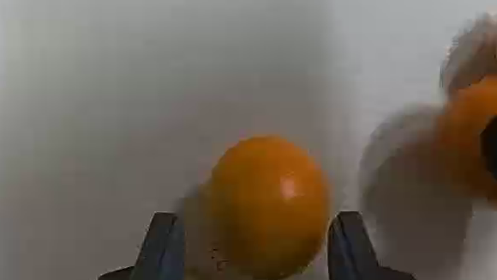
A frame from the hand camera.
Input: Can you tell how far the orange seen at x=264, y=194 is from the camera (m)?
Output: 0.122
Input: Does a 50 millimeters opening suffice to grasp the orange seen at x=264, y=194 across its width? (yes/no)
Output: Yes
